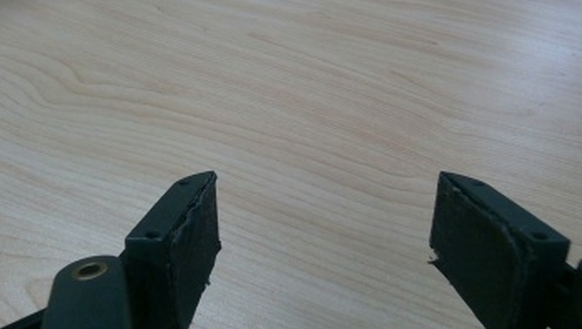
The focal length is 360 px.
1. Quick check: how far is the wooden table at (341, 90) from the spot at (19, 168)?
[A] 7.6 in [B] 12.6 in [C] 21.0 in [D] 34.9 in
A
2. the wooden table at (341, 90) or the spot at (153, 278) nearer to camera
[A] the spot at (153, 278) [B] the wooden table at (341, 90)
A
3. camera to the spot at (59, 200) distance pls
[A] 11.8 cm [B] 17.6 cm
B
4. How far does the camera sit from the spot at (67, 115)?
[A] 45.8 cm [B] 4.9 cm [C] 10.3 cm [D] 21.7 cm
D
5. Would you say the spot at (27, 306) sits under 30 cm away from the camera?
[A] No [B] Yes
B
